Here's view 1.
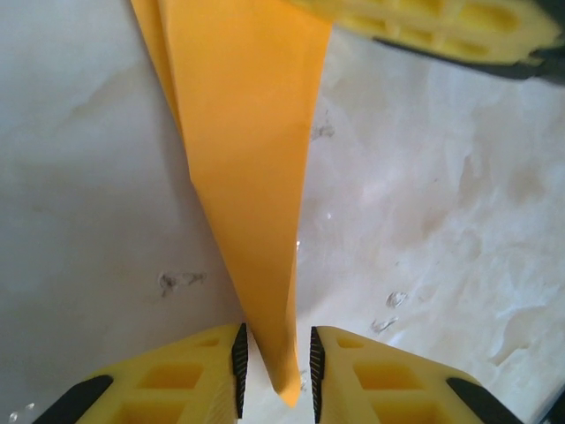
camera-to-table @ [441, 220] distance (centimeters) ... 13
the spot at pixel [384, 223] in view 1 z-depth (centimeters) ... 12
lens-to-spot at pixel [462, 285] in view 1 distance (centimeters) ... 15
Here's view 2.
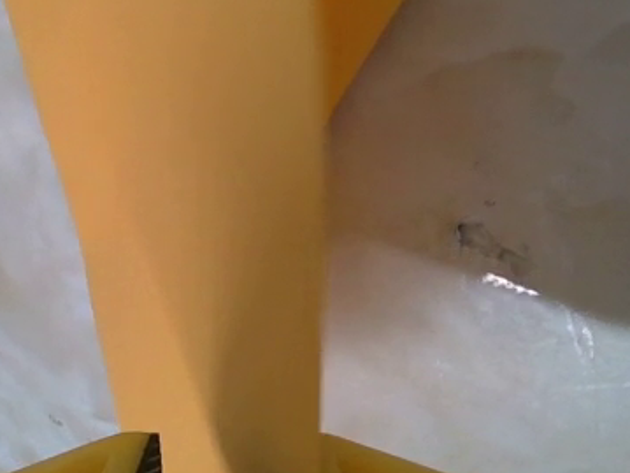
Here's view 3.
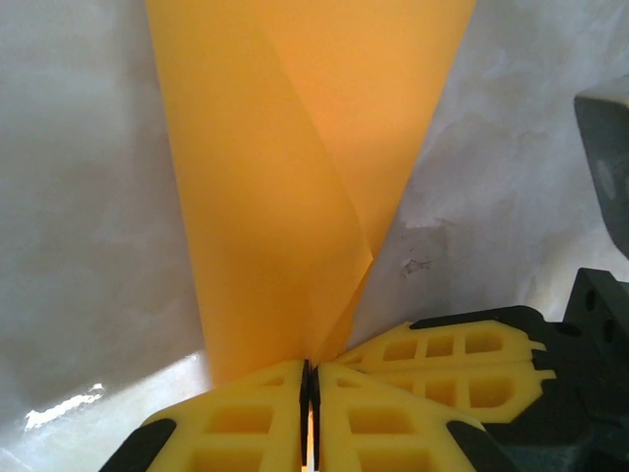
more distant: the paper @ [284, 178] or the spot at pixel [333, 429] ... paper @ [284, 178]
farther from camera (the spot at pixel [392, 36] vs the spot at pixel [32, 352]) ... spot at pixel [392, 36]
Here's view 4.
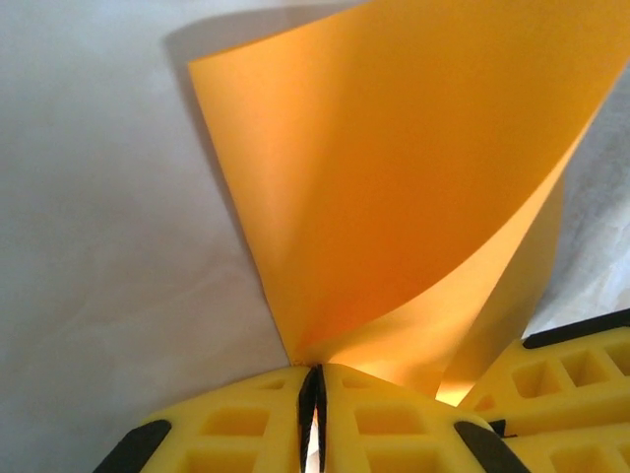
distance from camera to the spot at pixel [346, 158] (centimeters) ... 7
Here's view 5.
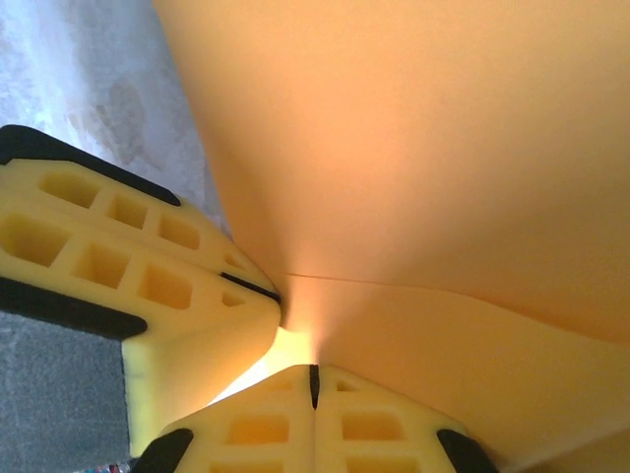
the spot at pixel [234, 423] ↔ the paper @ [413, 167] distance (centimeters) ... 5
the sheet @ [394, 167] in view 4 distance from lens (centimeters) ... 8
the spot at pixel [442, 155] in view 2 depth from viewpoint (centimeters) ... 11
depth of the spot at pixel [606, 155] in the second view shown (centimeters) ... 10
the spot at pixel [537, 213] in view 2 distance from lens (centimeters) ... 11
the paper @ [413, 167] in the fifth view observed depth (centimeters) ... 6
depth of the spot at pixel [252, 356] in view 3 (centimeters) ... 11
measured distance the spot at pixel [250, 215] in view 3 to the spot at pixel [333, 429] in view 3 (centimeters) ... 5
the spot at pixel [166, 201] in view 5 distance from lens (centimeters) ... 10
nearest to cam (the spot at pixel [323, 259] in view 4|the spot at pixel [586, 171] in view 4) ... spot at pixel [323, 259] in view 4
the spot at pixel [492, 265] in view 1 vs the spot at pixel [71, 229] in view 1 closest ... spot at pixel [71, 229] in view 1
